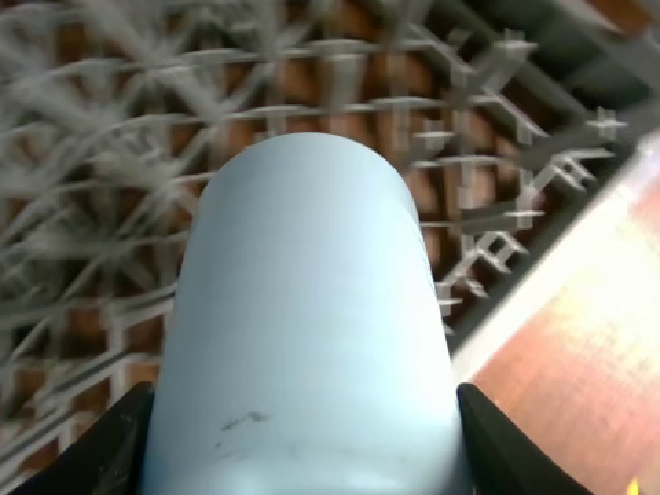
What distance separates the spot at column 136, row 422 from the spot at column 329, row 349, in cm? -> about 3.8 cm
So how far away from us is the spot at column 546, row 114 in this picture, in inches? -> about 11.1 in
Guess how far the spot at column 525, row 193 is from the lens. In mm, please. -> about 276 mm
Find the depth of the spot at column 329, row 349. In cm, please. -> about 7.9 cm
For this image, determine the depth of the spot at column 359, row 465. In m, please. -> about 0.068 m
